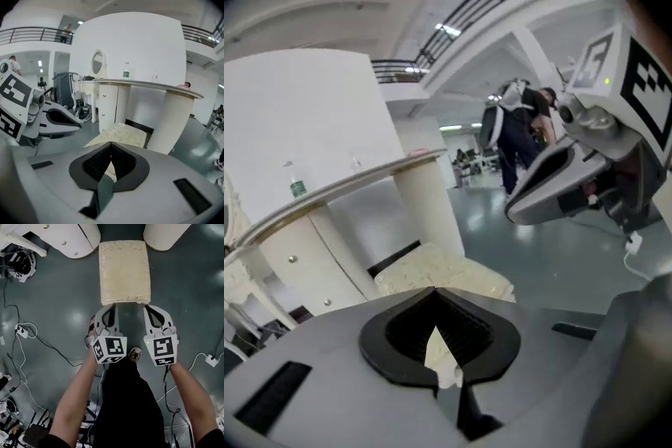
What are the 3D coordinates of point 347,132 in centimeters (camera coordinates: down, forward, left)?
(-67.5, 68.4, 71.6)

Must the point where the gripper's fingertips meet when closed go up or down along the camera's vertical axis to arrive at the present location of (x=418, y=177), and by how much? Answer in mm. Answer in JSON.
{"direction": "up", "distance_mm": 281}

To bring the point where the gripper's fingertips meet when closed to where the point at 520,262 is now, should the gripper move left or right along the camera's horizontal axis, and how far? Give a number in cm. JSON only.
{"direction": "right", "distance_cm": 45.9}

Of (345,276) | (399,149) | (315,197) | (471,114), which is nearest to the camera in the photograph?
(315,197)

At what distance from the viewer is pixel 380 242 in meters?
1.015

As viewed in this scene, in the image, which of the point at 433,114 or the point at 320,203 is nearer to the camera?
the point at 320,203

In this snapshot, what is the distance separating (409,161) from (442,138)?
4258 mm

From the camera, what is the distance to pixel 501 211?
149.7 centimetres

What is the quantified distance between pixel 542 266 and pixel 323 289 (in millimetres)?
1093

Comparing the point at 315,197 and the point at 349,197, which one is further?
the point at 349,197

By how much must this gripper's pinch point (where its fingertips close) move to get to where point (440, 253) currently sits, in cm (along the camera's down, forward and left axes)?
(3.7, 29.0, 1.7)

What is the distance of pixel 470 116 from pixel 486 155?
1709 mm

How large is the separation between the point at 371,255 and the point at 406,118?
393.2 cm

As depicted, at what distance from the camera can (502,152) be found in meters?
1.221

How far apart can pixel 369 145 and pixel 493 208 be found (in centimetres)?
146.4

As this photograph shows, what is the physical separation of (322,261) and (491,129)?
1.521 metres

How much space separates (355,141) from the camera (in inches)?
29.15

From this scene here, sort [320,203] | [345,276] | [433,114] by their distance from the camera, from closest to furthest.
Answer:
1. [320,203]
2. [345,276]
3. [433,114]

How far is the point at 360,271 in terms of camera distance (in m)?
0.559

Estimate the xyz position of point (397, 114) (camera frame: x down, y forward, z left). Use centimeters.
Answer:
(-277.8, 260.4, 119.4)

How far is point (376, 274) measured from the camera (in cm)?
103.4

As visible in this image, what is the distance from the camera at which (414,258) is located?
406 millimetres

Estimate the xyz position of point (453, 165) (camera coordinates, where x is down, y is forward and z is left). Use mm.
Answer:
(-2124, 4623, -234)

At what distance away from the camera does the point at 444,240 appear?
78.8 centimetres

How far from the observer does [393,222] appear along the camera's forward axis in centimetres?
105.4

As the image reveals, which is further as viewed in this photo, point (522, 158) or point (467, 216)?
point (467, 216)

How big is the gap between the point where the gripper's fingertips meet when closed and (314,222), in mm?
563
